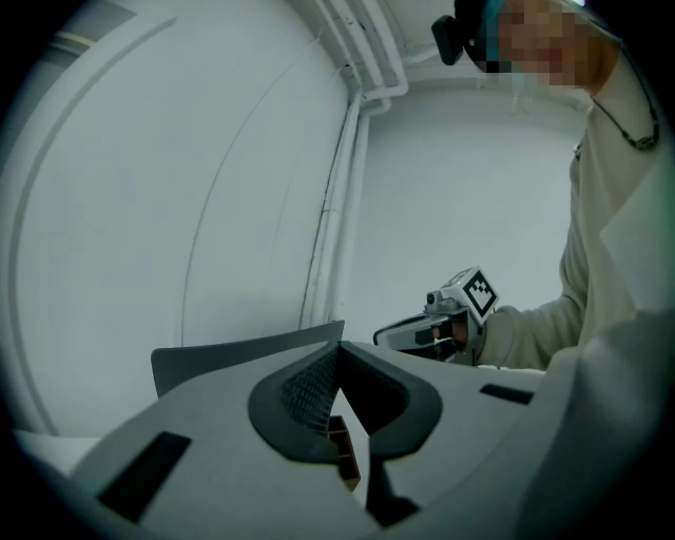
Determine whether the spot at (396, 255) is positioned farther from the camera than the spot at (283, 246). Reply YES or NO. YES.
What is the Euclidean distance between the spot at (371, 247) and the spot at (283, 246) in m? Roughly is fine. About 0.67 metres.
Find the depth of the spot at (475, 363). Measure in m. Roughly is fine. About 0.17 metres.
